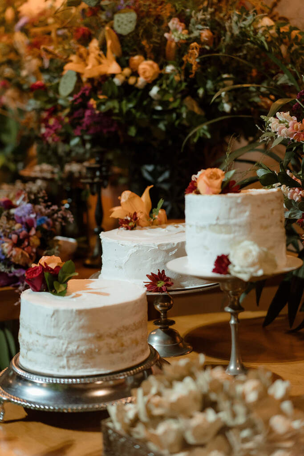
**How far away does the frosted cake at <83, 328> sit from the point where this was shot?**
4.4 feet

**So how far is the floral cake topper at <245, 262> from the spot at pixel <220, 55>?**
2.3 feet

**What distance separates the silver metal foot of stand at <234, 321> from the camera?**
4.7 feet

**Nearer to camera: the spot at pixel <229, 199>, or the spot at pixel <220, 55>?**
The spot at pixel <229, 199>

